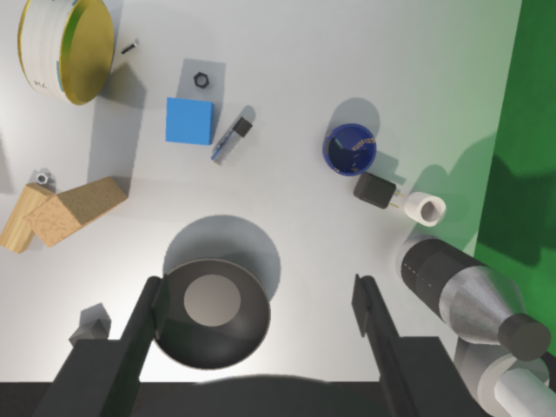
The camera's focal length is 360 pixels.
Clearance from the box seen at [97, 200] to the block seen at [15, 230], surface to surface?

27 mm

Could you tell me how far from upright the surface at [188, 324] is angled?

57°

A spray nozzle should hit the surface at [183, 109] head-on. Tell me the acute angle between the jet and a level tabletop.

90°

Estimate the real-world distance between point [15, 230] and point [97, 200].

111 mm

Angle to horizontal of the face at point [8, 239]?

0°

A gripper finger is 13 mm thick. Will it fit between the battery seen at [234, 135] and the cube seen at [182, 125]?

no

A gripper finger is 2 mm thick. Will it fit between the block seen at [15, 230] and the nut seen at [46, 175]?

yes

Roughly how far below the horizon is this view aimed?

77°

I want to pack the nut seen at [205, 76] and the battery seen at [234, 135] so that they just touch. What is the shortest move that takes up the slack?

42 mm

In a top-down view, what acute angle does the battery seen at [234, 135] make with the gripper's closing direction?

52°

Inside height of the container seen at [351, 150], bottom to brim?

22 mm

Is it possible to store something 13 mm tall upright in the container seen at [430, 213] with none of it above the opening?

yes

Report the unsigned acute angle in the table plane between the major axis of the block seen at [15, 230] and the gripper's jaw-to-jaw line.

60°

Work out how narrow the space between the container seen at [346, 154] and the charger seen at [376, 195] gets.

6 mm

